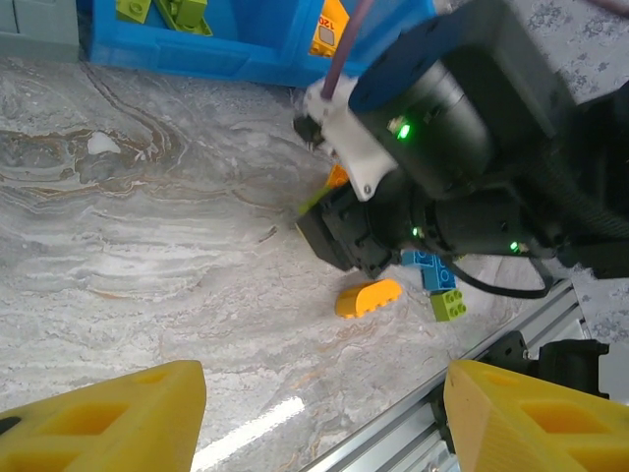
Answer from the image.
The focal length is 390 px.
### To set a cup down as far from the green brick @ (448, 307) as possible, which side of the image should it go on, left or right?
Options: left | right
left

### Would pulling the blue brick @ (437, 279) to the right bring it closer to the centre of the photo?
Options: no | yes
no

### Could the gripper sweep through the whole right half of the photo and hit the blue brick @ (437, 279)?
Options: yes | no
yes

